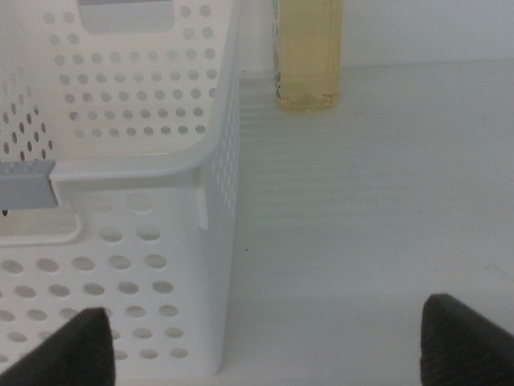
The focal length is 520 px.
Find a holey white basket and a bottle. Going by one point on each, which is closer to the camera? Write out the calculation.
Holey white basket: pixel (90, 226), depth ≈ 20.3 cm
Bottle: pixel (306, 30), depth ≈ 48.7 cm
Depths: 20.3 < 48.7
Closer: holey white basket
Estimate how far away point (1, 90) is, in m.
0.373
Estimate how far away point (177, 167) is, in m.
0.184
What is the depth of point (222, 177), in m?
0.267
